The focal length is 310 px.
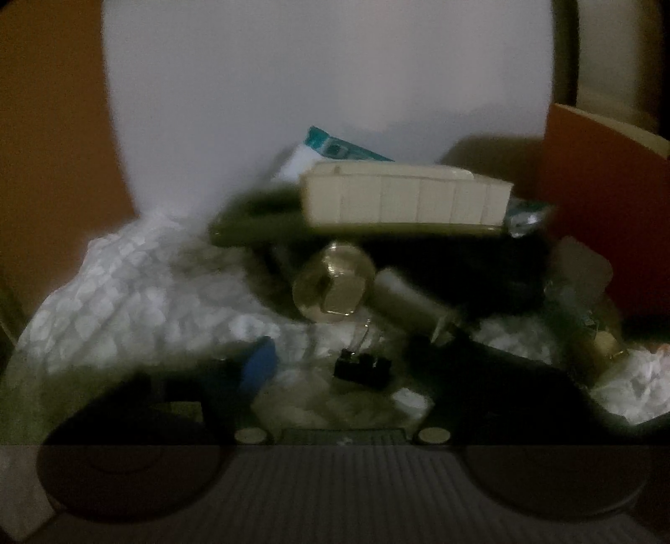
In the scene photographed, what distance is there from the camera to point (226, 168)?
0.882 ft

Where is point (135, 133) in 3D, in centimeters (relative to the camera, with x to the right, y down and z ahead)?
(-20.0, -13.7, 22.6)

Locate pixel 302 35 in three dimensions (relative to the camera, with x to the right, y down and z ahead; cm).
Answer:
(-3.6, -20.1, 20.1)

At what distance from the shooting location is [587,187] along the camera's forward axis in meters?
0.17

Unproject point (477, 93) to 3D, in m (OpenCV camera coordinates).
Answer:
(0.124, -0.174, 0.240)

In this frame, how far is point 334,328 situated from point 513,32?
1.013 ft

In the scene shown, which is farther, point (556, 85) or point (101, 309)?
point (556, 85)

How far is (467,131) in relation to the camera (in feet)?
0.87

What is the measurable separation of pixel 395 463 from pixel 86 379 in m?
0.15

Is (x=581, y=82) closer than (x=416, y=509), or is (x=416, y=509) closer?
(x=416, y=509)

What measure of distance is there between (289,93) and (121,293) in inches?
8.09

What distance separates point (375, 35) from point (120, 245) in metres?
0.27

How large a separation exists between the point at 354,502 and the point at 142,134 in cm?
32.0

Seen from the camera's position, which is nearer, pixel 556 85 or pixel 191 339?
pixel 191 339

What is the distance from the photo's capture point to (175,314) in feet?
0.49

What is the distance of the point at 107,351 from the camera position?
12.5cm

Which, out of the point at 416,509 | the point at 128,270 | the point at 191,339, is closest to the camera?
the point at 416,509

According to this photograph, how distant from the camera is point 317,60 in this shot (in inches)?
8.54

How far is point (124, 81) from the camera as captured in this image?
0.19 metres

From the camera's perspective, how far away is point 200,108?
0.748 ft

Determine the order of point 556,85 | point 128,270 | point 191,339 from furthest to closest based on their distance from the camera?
point 556,85 → point 128,270 → point 191,339

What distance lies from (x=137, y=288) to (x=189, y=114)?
0.17 metres

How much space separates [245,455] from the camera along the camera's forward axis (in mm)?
57
